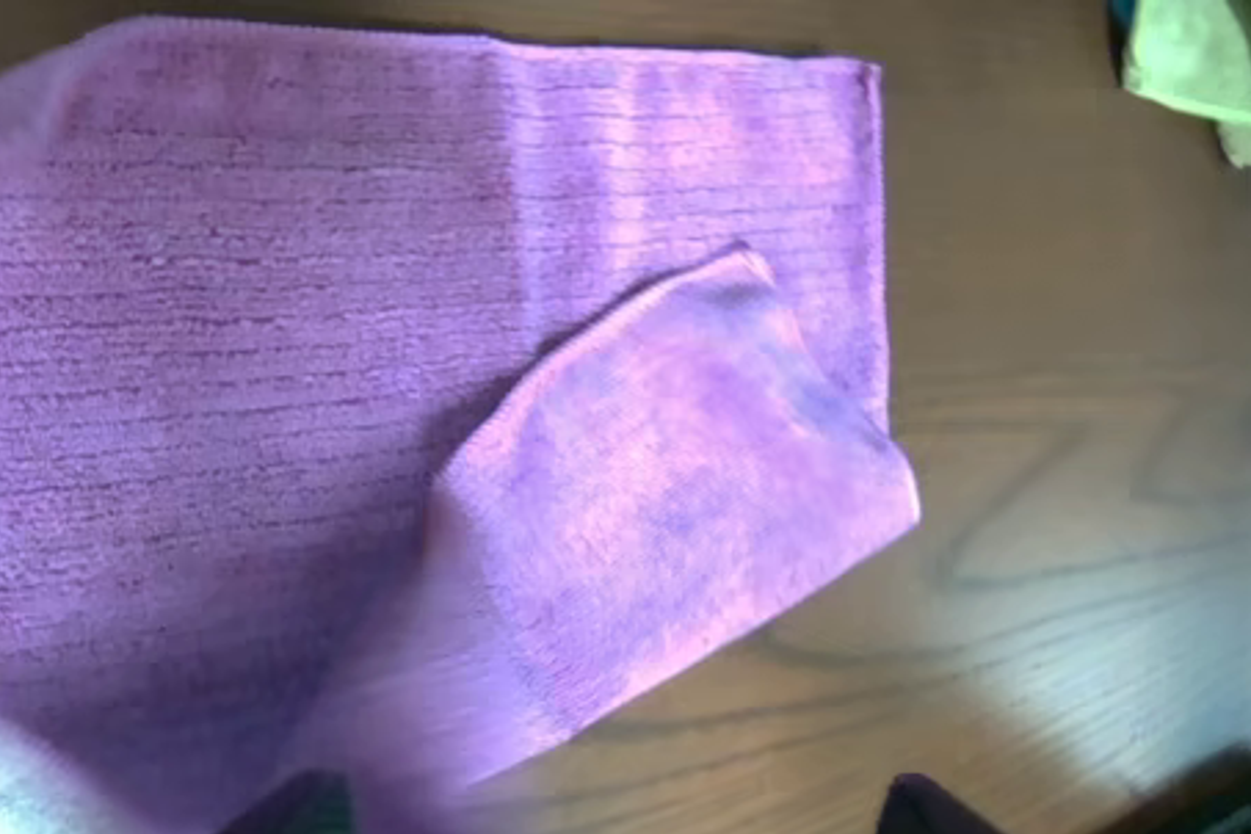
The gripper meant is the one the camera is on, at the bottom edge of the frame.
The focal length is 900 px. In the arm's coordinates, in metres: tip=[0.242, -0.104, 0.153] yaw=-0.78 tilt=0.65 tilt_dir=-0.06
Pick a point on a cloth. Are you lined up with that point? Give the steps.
Cloth: at (307, 548)
Spot straight below the gripper: (296, 598)
Error right in the picture ~ 0.004 m
Error up in the picture ~ 0.013 m
Picture right, in the arm's axes = (cos(yaw), sin(yaw)) = (cos(-0.78), sin(-0.78)) = (0.711, -0.703)
Picture up, in the arm's axes = (-sin(yaw), cos(yaw)) = (0.703, 0.711)
Move = error right * picture right + error up * picture up = 0.004 * (0.711, -0.703) + 0.013 * (0.703, 0.711) = (0.012, 0.006) m
Target = tip + move = (0.242, -0.104) + (0.012, 0.006) = (0.254, -0.098) m
Distance to move = sqrt(0.012**2 + 0.006**2) = 0.013 m
Lined up (within 0.02 m)? 0.013 < 0.02, so yes
